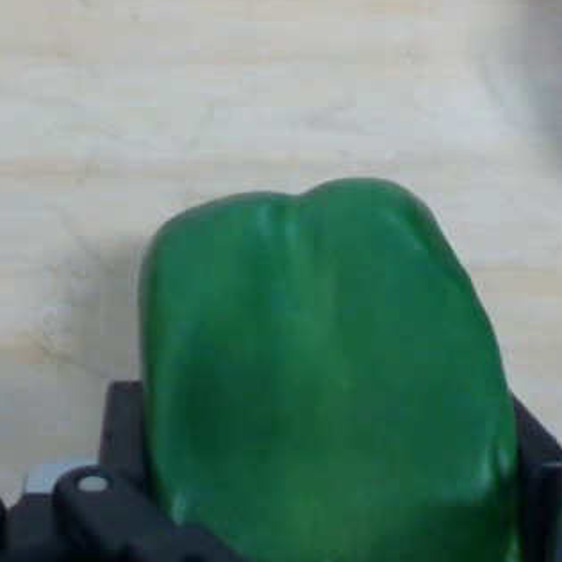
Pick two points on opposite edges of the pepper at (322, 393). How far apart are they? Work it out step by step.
Actual span: about 5.7 cm
Endpoints: (145, 405), (506, 382)
Span in pixels = sqrt((506 - 145)^2 + (405 - 382)^2) = 362 px
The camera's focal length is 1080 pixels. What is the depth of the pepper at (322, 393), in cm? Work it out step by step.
Distance from the camera = focal length * actual span / span in pixels = 1080 * 5.7 / 362 = 17.0 cm
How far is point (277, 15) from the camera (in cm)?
26.1
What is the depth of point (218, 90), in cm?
25.7
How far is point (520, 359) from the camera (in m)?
0.237
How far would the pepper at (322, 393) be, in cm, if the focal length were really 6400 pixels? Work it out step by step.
Distance from the camera = focal length * actual span / span in pixels = 6400 * 5.7 / 362 = 100.8 cm
